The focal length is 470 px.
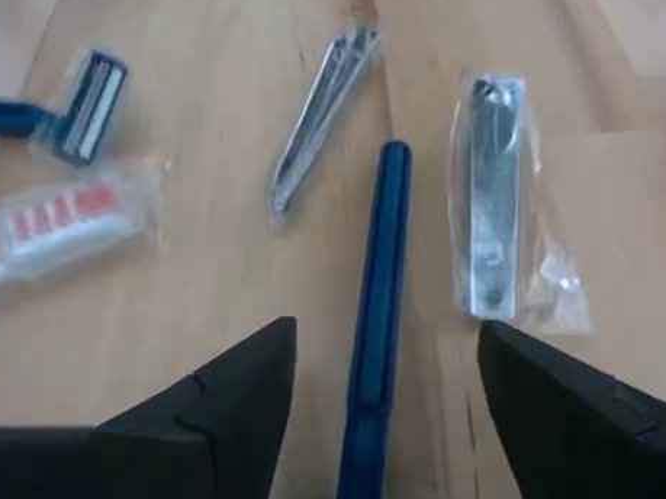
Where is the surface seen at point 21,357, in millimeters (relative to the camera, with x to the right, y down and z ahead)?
(-83, 29, 127)

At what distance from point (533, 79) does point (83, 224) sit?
158 mm

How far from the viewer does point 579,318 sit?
123 mm

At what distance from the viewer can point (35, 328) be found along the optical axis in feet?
0.432

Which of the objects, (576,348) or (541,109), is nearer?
(576,348)

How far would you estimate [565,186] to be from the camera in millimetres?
145

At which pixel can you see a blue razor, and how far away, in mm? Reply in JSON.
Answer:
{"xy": [372, 325], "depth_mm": 116}

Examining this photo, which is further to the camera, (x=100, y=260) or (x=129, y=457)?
(x=100, y=260)

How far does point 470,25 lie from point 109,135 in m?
0.143

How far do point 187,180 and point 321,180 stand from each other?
1.71 inches

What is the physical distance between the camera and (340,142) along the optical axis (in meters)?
0.159

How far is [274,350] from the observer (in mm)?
86

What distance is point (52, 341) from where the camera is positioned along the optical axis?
12.9cm

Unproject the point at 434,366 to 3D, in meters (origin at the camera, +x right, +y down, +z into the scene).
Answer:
(0.026, 0.030, 0.119)

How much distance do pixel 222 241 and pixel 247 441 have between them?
0.261 feet

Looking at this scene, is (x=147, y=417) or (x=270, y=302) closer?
(x=147, y=417)

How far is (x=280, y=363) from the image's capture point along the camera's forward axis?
90mm

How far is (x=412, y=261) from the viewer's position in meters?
0.135
